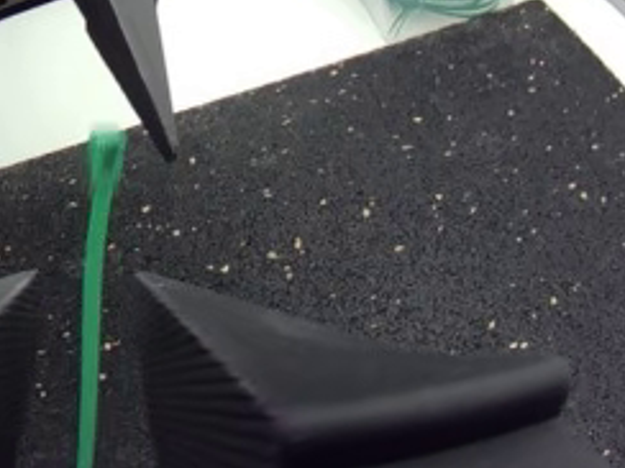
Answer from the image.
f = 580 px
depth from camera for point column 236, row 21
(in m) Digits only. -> 0.566
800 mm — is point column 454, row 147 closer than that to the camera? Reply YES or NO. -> YES
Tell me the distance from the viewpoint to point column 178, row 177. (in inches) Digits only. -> 17.0
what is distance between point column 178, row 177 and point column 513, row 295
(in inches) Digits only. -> 10.2
